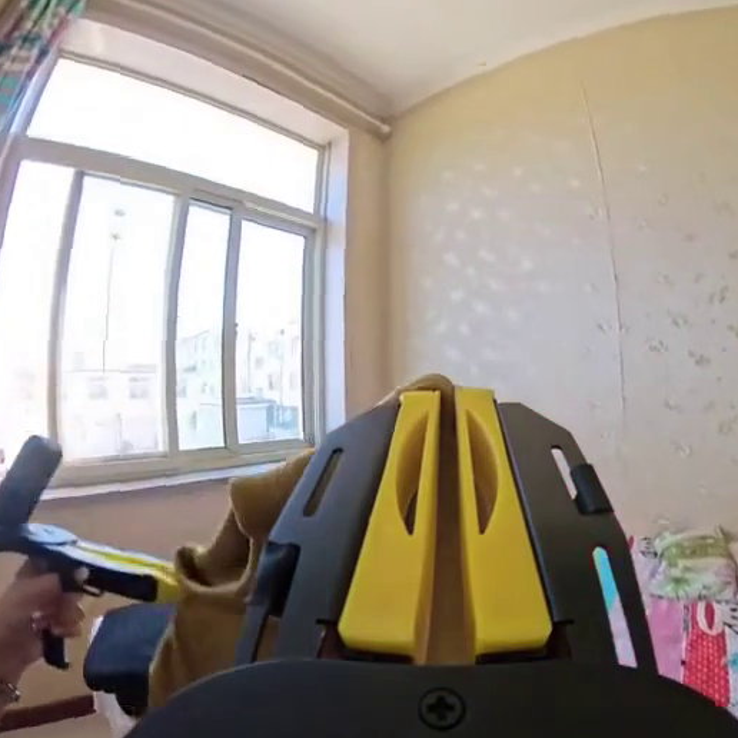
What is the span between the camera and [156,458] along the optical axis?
5.440 ft

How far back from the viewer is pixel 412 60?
2033mm

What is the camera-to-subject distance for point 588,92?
153.0 cm

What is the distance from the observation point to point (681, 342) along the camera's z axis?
1.245 m

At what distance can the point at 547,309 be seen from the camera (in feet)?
5.502

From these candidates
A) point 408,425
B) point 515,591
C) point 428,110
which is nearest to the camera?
point 515,591

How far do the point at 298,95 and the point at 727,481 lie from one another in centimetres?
283.2

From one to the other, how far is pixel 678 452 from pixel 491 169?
1642 millimetres

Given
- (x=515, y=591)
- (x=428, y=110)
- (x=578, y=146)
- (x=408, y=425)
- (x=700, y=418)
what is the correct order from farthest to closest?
(x=428, y=110)
(x=578, y=146)
(x=700, y=418)
(x=408, y=425)
(x=515, y=591)

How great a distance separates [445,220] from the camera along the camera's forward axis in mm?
2108

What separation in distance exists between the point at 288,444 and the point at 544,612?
86.74 inches

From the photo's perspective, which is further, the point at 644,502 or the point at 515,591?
the point at 644,502

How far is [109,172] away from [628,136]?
2.362 meters

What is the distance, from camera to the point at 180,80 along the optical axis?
70.23 inches

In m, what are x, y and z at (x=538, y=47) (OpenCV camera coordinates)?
(0.852, -1.838, 1.725)

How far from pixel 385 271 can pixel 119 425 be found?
1.659 meters

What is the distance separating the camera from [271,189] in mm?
2249

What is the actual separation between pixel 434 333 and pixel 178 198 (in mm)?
1502

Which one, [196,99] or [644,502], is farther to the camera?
[196,99]

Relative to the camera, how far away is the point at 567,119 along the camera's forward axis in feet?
5.291

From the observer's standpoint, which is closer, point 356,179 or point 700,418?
point 700,418

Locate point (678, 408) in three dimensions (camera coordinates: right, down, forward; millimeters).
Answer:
(1184, 135, 1240)

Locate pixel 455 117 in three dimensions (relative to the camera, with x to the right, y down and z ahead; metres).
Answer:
(0.453, -1.493, 2.098)
